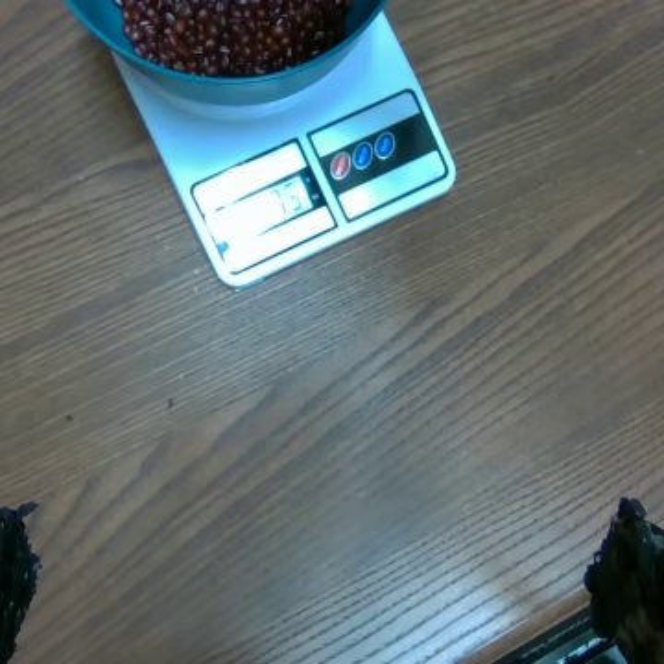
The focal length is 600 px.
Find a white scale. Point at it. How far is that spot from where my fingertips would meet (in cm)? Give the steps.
Where the fingertips would meet: pixel (320, 545), depth ≈ 9.5 cm
White scale: pixel (297, 168), depth ≈ 34.1 cm
Ahead = object depth - fingertip depth = 34.1 - 9.5 = 24.6 cm
Right of the fingertips ≈ -1.5 cm
Down from the fingertips ≈ -12.7 cm
Straight-line distance = sqrt(ahead^2 + right^2 + down^2) = sqrt(24.6^2 + (-1.5)^2 + (-12.7)^2) = 27.7 cm
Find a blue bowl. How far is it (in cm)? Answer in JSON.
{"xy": [257, 89], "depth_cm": 27.9}
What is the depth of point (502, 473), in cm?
35.5
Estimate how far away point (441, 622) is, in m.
0.347
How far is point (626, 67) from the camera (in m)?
0.378
